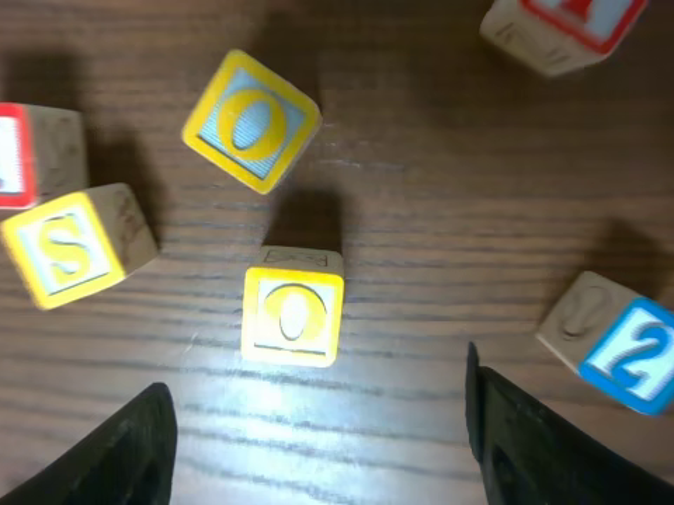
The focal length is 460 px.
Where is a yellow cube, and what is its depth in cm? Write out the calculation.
Location: (294, 278)
Edge pixels: (243, 302), (339, 310)
Apparent size = sqrt((339 - 243)**2 + (310 - 302)**2) = 96 px
Real size ~ 2.9 cm
Distance from the camera = focal length * real size / apparent size = 460 * 2.9 / 96 = 13.9 cm
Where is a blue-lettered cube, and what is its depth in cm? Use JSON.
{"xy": [649, 352], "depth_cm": 13.4}
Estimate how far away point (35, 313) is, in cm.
17.6
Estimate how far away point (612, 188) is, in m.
0.15
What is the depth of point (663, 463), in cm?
17.6
